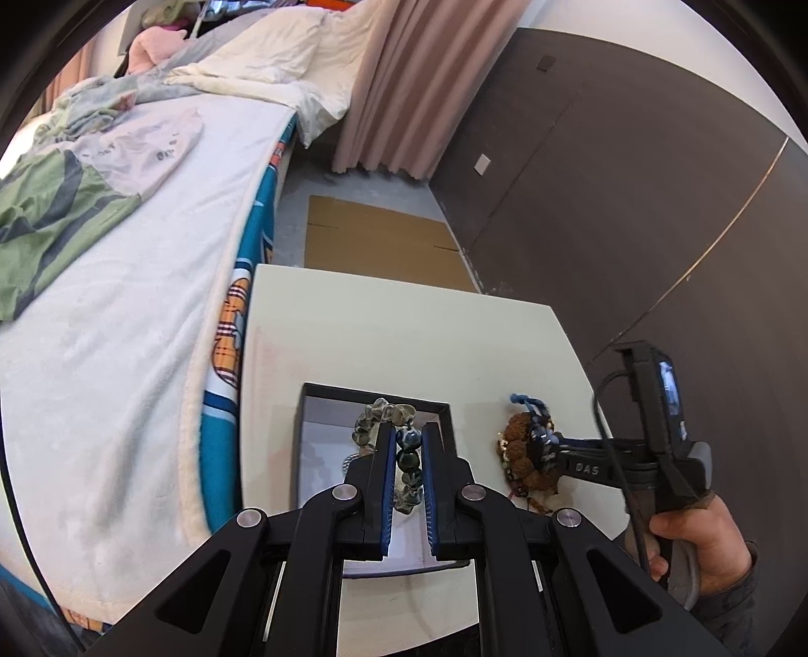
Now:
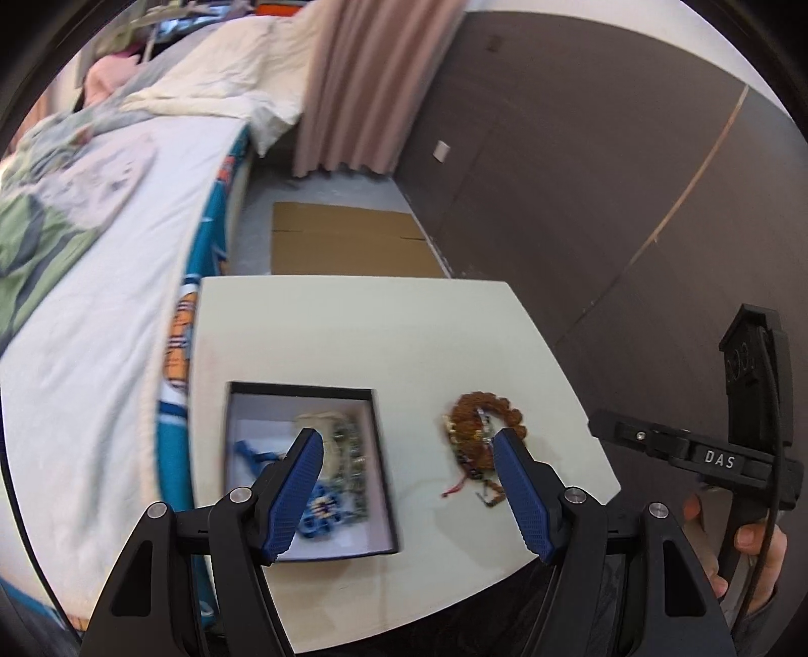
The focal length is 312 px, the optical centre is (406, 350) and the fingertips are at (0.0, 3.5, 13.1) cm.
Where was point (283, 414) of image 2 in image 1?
[348, 420]
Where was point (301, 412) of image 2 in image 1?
[369, 420]
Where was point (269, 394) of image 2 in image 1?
[339, 400]
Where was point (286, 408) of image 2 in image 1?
[355, 414]
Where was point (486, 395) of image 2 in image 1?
[537, 416]
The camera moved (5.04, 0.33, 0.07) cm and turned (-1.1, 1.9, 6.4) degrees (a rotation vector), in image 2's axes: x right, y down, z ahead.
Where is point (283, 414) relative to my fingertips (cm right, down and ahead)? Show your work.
In image 1: (348, 420)
Lens distortion: too large to triangulate
Depth ≈ 22.6 cm
Right of the camera ≈ -9.7 cm
Down from the camera ≈ 4.9 cm
From the fingertips = (right, down, depth) - fingertips = (-9.7, 4.9, 22.6) - (0.0, 3.5, 13.1) = (-9.7, 1.4, 9.5) cm
Between the fingers? no
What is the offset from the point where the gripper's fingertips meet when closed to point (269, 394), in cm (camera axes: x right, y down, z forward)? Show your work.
In image 1: (339, 400)
Lens distortion: too large to triangulate
Depth ≈ 19.9 cm
Right of the camera ≈ -9.5 cm
Down from the camera ≈ 3.0 cm
From the fingertips = (right, down, depth) - fingertips = (-9.5, 3.0, 19.9) - (0.0, 3.5, 13.1) = (-9.5, -0.5, 6.8) cm
Between the fingers? no
